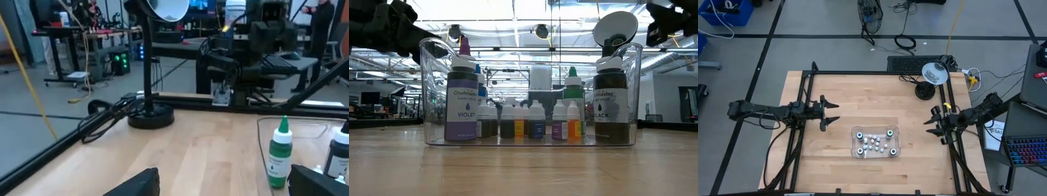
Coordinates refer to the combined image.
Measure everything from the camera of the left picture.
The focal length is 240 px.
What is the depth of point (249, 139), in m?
0.577
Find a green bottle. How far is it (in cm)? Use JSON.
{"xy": [279, 153], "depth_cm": 37.1}
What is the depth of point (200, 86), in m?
1.187
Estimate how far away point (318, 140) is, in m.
0.578
